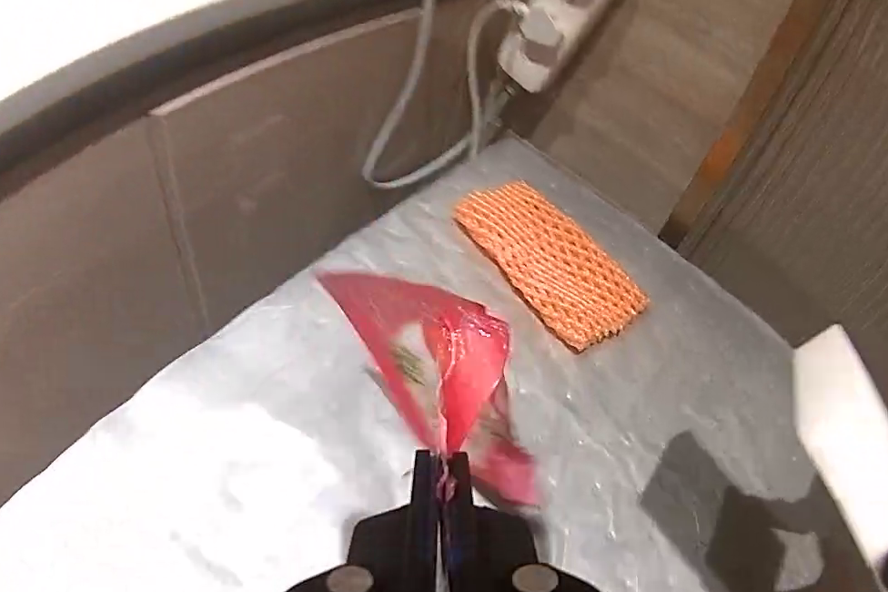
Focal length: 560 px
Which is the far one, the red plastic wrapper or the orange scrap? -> the orange scrap
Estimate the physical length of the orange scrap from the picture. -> about 12.8 cm
